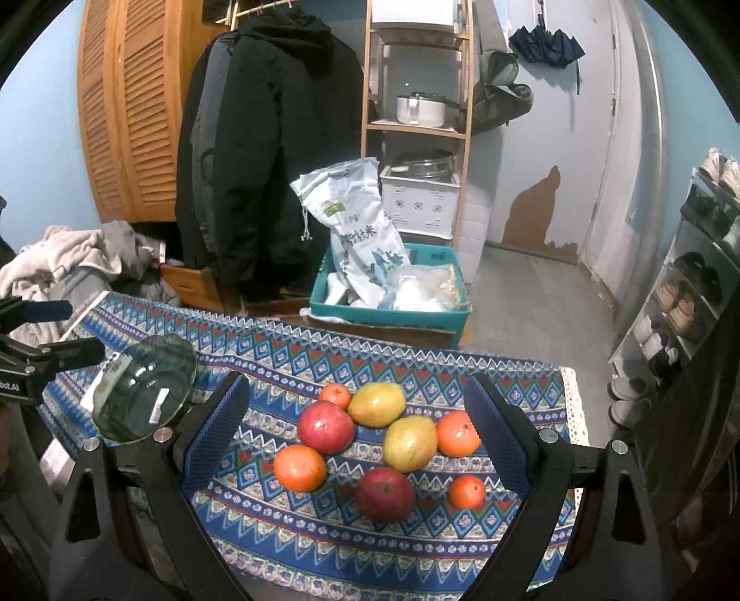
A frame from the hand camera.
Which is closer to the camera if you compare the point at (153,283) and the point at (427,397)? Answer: The point at (427,397).
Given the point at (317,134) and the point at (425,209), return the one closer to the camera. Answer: The point at (317,134).
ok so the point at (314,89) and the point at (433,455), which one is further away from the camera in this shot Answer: The point at (314,89).
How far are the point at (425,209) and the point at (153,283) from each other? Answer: 105.5 cm.
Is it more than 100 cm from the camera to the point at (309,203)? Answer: No.
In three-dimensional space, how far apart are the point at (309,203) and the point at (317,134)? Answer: 20.0 cm.
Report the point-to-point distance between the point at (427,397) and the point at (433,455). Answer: 11.9 cm.
